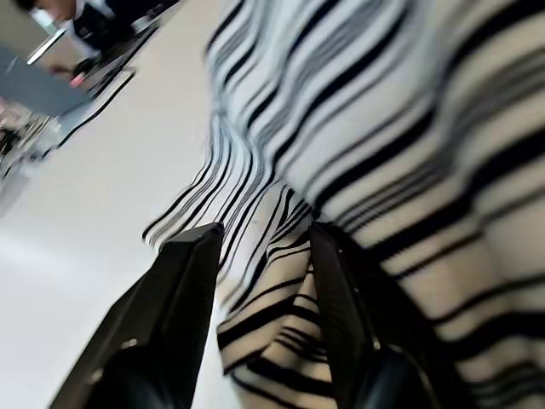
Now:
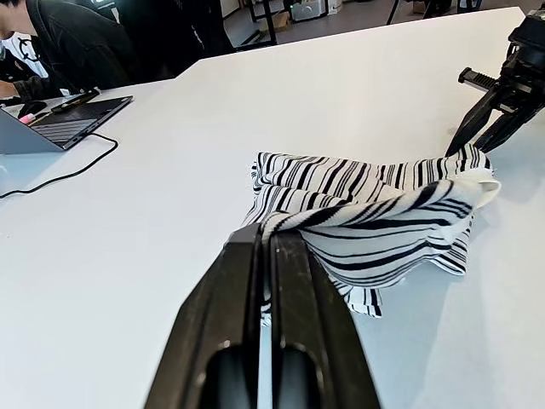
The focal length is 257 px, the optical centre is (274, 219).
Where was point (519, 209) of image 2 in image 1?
out of view
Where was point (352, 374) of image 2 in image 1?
on the gripper
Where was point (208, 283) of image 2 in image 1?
on the gripper
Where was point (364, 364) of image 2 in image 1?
on the gripper
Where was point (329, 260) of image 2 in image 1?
moved
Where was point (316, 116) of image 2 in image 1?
out of view
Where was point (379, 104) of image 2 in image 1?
out of view
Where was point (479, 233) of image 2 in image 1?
out of view
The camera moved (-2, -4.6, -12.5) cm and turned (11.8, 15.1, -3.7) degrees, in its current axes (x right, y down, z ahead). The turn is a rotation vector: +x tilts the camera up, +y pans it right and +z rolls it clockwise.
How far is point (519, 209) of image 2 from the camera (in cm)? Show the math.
Match in image 1: out of view, so can't triangulate
Estimated depth: about 22.3 cm
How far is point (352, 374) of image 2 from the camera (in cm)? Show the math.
Match in image 1: it moves with the camera, so can't triangulate
Estimated depth: about 5.0 cm
